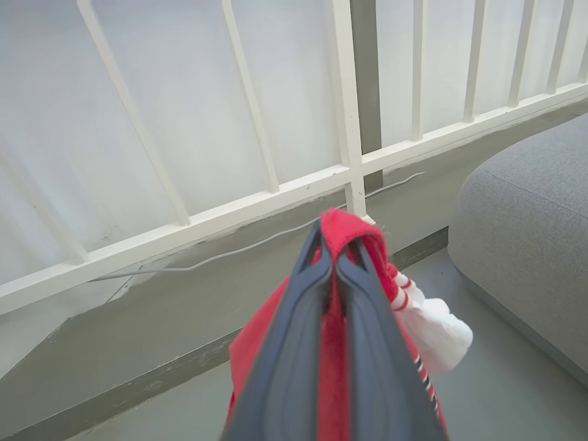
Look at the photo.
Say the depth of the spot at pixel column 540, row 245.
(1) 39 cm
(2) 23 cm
(1)
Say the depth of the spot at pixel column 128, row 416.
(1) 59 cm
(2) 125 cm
(1)
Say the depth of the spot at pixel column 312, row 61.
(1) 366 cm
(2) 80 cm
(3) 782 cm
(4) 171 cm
(2)
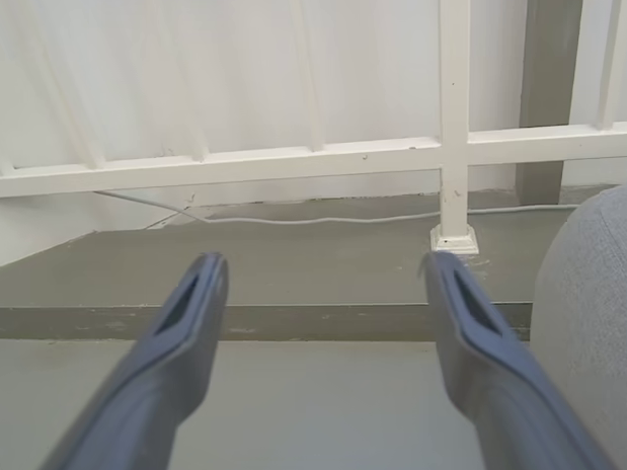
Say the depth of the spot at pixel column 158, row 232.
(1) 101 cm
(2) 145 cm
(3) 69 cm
(1)
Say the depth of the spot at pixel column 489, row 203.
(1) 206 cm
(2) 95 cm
(2)
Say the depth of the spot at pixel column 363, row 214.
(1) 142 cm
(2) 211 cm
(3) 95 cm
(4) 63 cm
(3)
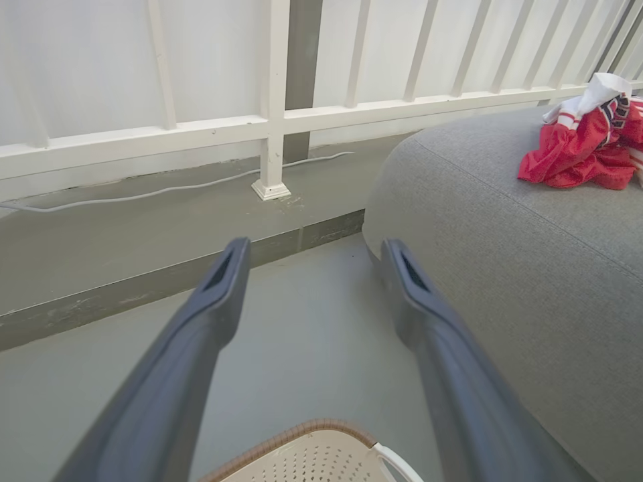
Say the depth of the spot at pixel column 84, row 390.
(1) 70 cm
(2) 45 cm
(2)
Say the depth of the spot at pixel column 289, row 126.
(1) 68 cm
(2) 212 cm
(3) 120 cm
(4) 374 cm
(1)
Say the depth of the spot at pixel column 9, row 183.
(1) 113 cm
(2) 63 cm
(2)
